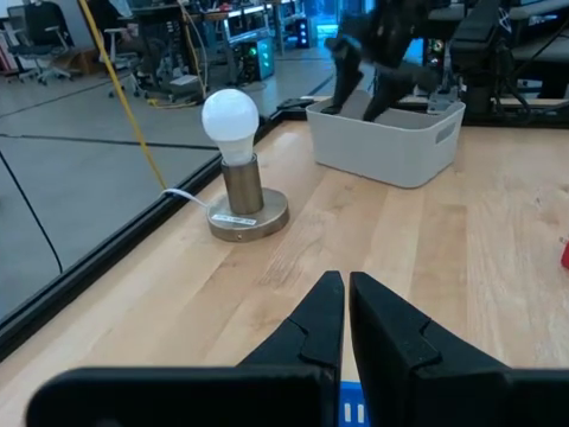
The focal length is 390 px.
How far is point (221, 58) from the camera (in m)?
4.248
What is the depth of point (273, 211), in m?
0.452
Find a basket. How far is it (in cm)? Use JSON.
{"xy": [395, 150], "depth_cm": 47.2}
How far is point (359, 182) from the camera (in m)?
0.535
